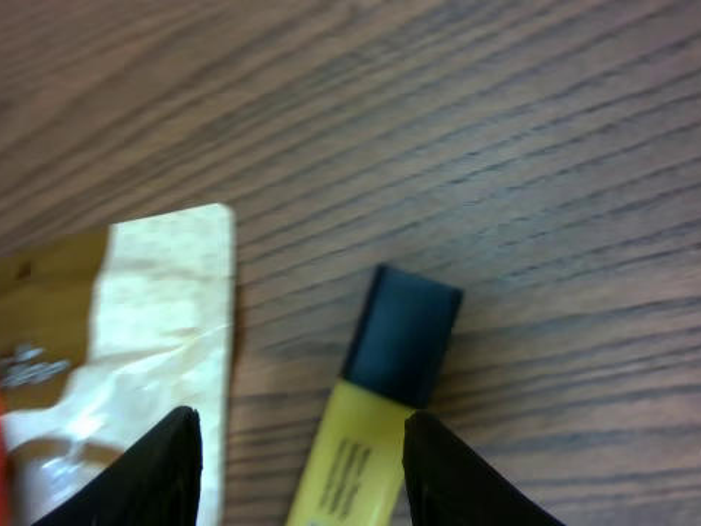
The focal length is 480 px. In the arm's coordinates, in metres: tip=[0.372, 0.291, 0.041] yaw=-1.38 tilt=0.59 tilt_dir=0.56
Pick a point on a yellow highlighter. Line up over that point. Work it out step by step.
Yellow highlighter: at (351, 479)
Where the gripper would land: (335, 405)
Gap right in the image ≈ 0.004 m
Gap up in the image ≈ -0.018 m
Image right, in the arm's axes = (cos(yaw), sin(yaw)) = (cos(-1.38), sin(-1.38)) = (0.190, -0.982)
Image up, in the arm's axes = (-sin(yaw), cos(yaw)) = (0.982, 0.190)
Move = gap right × image right + gap up × image up = 0.004 × (0.190, -0.982) + (-0.018) × (0.982, 0.190) = (-0.017, -0.007) m
New position = tip + move = (0.372, 0.291) + (-0.017, -0.007) = (0.355, 0.284) m
Distance to move = √((-0.017)² + (-0.007)²) = 0.018 m
Lined up before the move (within 0.02 m)? 0.018 < 0.02, so yes
